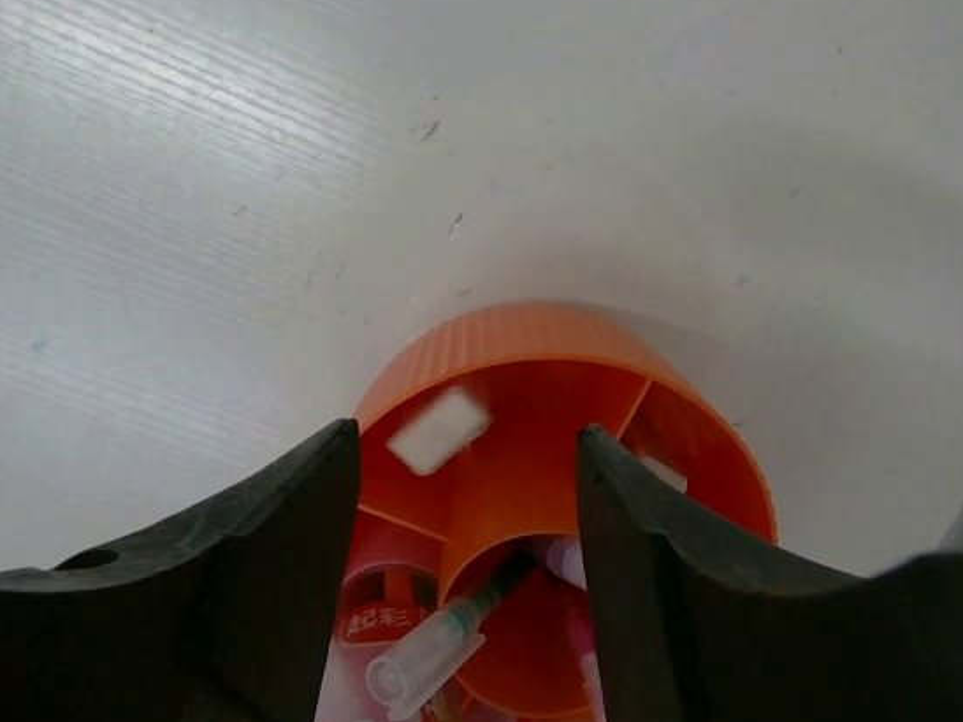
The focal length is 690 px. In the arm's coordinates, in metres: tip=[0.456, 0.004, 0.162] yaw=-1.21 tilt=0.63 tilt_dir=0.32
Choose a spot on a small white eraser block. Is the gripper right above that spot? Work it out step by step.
Small white eraser block: pixel (454, 418)
Going straight down, the gripper lands at: (467, 365)
Error right in the picture ≈ -0.004 m
Error up in the picture ≈ -0.018 m
Picture right, in the arm's axes = (cos(yaw), sin(yaw)) = (cos(-1.21), sin(-1.21)) = (0.353, -0.936)
Picture up, in the arm's axes = (-sin(yaw), cos(yaw)) = (0.936, 0.353)
Move = error right * picture right + error up * picture up = -0.004 * (0.353, -0.936) + (-0.018) * (0.936, 0.353) = (-0.018, -0.003) m
New position = tip + move = (0.456, 0.004) + (-0.018, -0.003) = (0.438, 0.001) m
Length of the move = sqrt((-0.018)^2 + (-0.003)^2) = 0.018 m
Lined up (within 0.02 m)? 0.018 < 0.02, so yes
